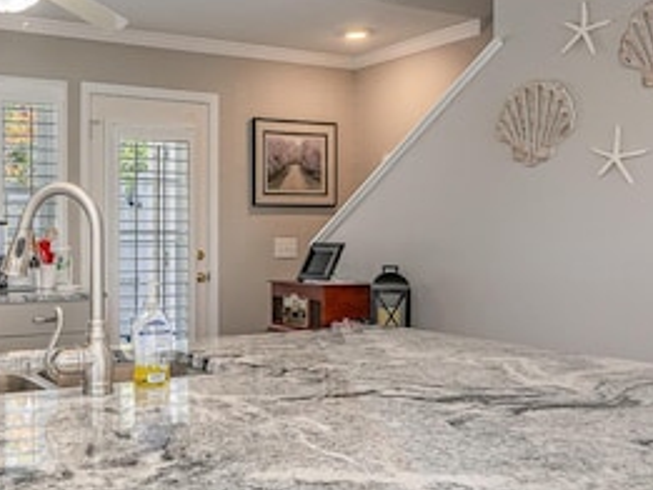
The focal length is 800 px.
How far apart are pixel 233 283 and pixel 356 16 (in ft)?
6.03

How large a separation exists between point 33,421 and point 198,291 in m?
3.95

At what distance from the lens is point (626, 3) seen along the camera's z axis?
10.1 ft

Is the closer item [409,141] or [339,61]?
[409,141]

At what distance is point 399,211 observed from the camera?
3960mm

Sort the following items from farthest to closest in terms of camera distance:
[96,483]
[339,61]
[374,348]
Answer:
1. [339,61]
2. [374,348]
3. [96,483]

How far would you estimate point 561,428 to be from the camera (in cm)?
130

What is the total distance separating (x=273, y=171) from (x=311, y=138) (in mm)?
384

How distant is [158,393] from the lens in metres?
1.43

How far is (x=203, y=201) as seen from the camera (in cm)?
511

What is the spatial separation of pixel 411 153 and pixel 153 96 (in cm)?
181

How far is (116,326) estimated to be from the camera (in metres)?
4.78

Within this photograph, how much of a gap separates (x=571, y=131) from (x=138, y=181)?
2.62 meters

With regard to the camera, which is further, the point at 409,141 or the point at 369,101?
the point at 369,101

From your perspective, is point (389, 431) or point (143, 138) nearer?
point (389, 431)

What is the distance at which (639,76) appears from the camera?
3027 mm

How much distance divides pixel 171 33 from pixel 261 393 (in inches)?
151

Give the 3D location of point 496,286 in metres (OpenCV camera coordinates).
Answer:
(0.67, 0.17, 3.52)

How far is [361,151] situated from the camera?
578cm

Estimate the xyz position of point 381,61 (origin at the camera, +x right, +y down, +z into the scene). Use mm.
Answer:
(340, -1240, 5557)

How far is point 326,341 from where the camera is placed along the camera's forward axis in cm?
218

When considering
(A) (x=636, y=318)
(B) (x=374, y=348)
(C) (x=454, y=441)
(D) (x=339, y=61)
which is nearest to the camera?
(C) (x=454, y=441)

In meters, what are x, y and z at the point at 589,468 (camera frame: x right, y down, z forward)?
(0.32, 0.28, 1.10)
